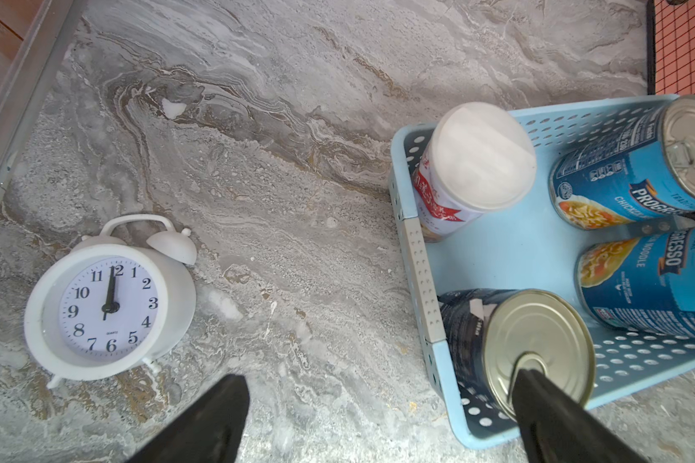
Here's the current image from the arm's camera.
which direction should the robot hand go, and how much, to face the blue-labelled can near column 630, row 182 straight on
Reply in plain English.
=> Lining up the fingers on the blue-labelled can near column 630, row 182 means moving them 0.204 m right and 0.009 m up.
Give the depth of the white-lidded can near column 473, row 168 relative to the camera. Reply in plain English.
=> Looking through the camera, the white-lidded can near column 473, row 168 is about 0.164 m away.
Where is the white-lidded can near column 473, row 168 left-right relative to the gripper fingers, and how far? Reply in plain English.
=> The left-right offset of the white-lidded can near column 473, row 168 with respect to the end effector is 0.053 m right.
how far sideways is the matt light-blue plastic basket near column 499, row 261 from the tool tip
Reply in plain English.
=> Laterally, the matt light-blue plastic basket lies away from the gripper tips by 0.119 m right.
How far is the white-lidded can near column 473, row 168 from the tool's pointing line, up or down, in the wrist camera image? Reply in plain English.
=> In the eye-in-hand camera, the up/down gap between the gripper's aim and the white-lidded can near column 473, row 168 is 0.039 m up.
How far is the blue-labelled can near column 630, row 182 beyond where the jaws currently end, along the gripper axis? Reply in plain English.
=> Measured along the approach axis, the fingertips are short of the blue-labelled can near column 630, row 182 by 0.157 m.
